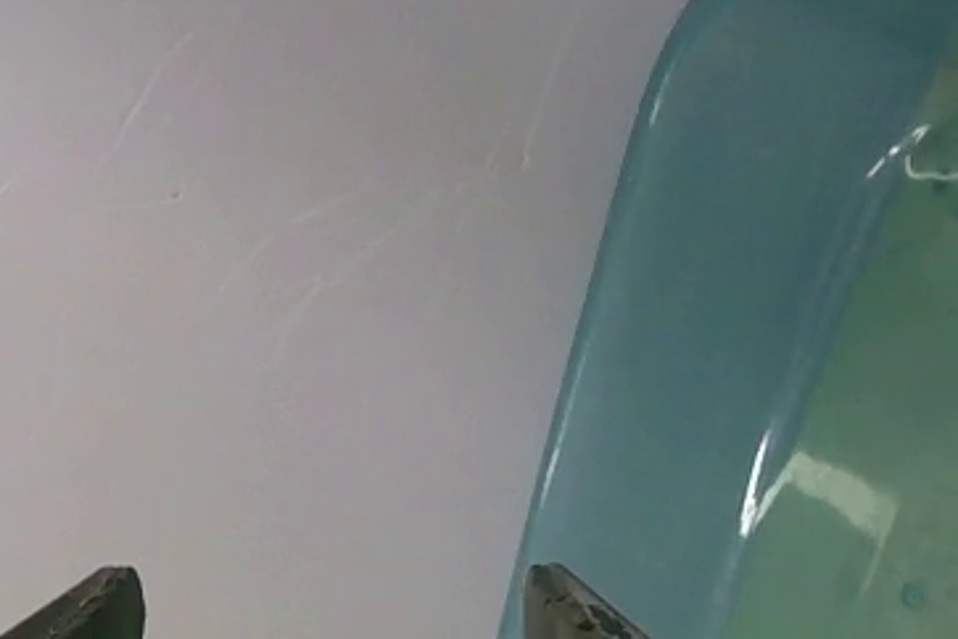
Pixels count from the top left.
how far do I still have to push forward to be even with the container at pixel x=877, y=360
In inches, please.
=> 6.5
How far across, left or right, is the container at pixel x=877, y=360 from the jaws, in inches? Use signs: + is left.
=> -6.9
